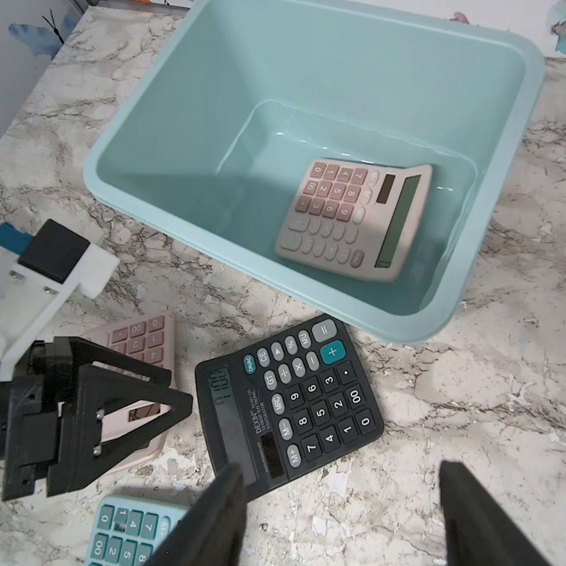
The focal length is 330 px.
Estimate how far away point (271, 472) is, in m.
0.280
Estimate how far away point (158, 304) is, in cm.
37.3
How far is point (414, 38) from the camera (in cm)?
24.6
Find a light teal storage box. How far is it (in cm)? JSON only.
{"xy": [277, 83], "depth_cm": 35.0}
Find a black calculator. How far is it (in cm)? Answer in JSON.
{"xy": [290, 410], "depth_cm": 29.7}
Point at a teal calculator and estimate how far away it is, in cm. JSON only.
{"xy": [134, 524], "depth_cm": 29.0}
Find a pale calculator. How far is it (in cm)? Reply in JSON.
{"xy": [349, 226], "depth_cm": 33.8}
